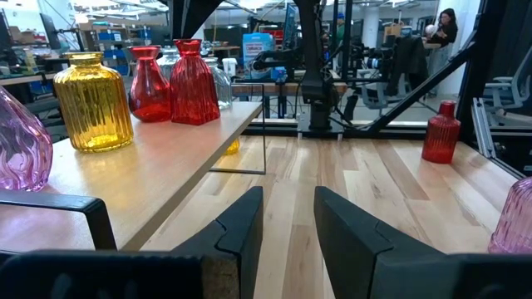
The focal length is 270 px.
**To stack the ribbed pink vase near <27, 149> on top of the red vase near <194, 108>, which way across the picture must the ribbed pink vase near <27, 149> be moved, right or left?**
right

**Relative to the ribbed pink vase near <27, 149>, does the red vase near <194, 108> belong to the foreground or the background of the shot?**
the background

**A puck slides from the ribbed pink vase near <27, 149> horizontally toward the left border of the image. Will it go over the image's central vertical line?**
no

**Under the convention that brightness falls off with distance from the lens in a depth image, which object shows up more dimly, the yellow vase near <89, 83> or the red vase near <194, 108>?**
the red vase

**Mirror the photo across its vertical centre line. From the yellow vase near <89, 83>, which way is the red vase near <194, 108> now, left or right?**
left

**To look directly at the yellow vase near <89, 83>, should a person sharing the camera's viewpoint turn left or right?**
left

